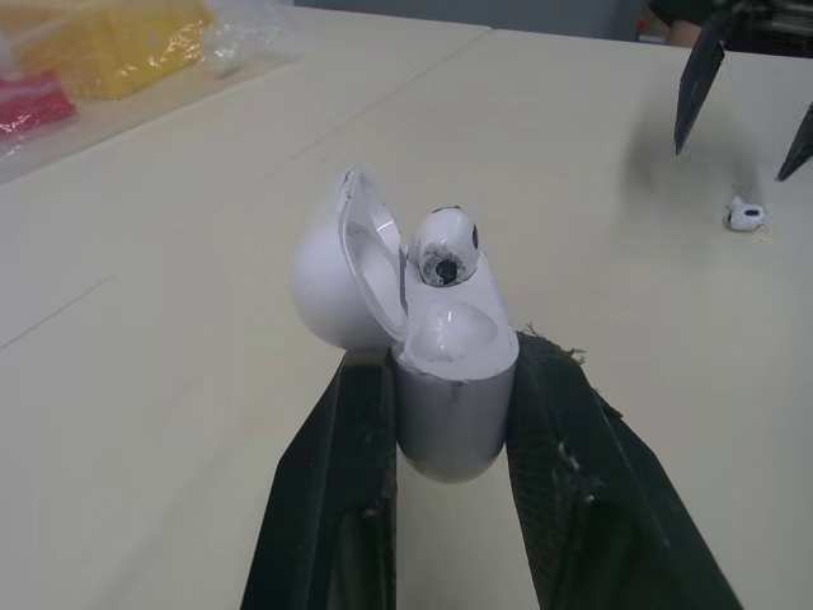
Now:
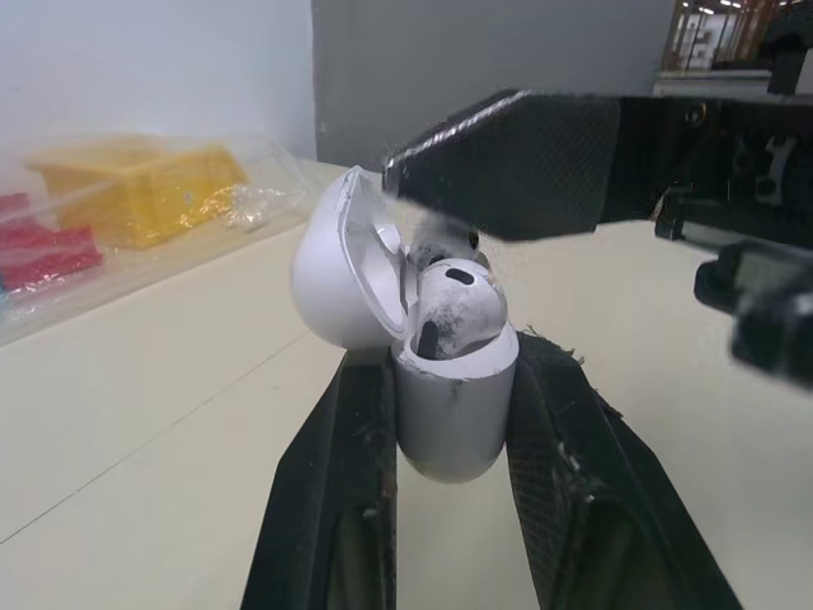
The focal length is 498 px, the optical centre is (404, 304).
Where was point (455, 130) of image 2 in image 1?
moved
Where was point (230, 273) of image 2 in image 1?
[206, 115]
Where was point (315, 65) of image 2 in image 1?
out of view
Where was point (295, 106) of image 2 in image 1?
out of view
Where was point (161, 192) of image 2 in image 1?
[123, 28]
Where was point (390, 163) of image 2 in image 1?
moved
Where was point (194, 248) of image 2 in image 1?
[167, 90]
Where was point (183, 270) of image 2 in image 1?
[157, 112]
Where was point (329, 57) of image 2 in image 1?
out of view
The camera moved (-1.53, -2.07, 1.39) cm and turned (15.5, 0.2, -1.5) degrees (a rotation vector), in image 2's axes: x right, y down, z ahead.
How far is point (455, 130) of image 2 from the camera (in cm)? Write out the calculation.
Match in image 1: it moved, so can't triangulate
Estimated depth ≈ 8.2 cm
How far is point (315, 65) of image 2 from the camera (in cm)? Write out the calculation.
Match in image 1: out of view, so can't triangulate
Estimated depth ≈ 82.7 cm
